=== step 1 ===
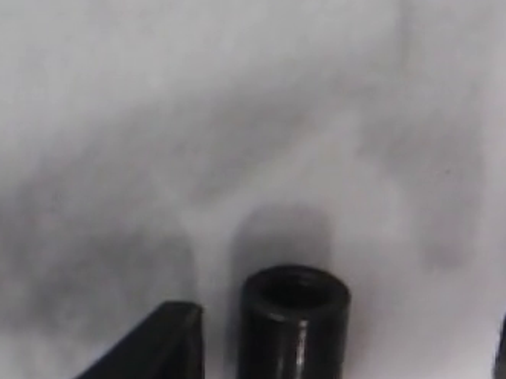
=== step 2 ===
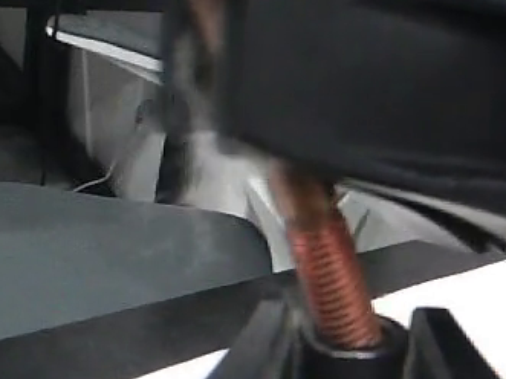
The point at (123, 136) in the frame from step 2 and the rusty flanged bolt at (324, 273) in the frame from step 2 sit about 158.8 cm from each other.
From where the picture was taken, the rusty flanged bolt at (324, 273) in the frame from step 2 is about 10.5 cm away.
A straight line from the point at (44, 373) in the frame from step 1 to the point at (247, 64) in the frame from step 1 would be 5.7 cm long.
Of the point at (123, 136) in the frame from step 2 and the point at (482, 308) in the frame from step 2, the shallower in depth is the point at (482, 308) in the frame from step 2.
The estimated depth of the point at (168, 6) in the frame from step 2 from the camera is 9.7 cm.
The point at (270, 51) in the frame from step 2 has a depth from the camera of 9.6 cm.
